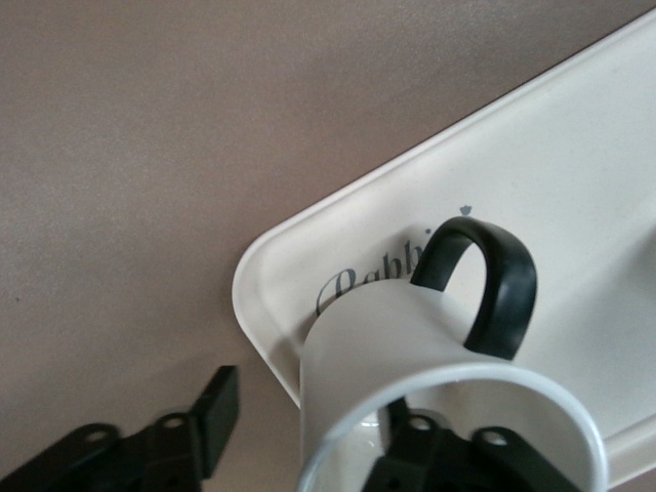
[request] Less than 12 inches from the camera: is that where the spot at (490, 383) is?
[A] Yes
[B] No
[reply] [A] Yes
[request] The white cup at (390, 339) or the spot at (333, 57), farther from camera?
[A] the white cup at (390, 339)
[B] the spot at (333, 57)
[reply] [B] the spot at (333, 57)
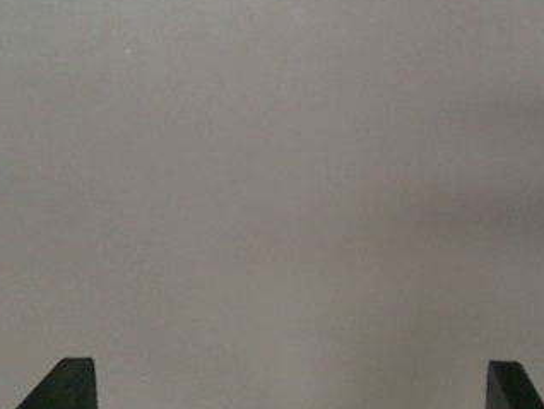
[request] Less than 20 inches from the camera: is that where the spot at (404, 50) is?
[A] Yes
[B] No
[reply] [B] No
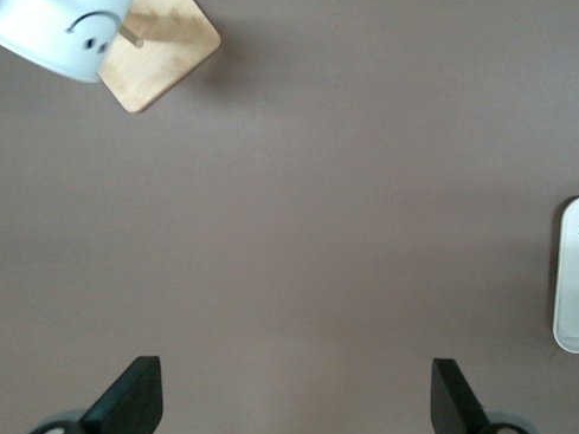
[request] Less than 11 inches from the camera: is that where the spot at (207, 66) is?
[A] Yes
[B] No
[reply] [B] No
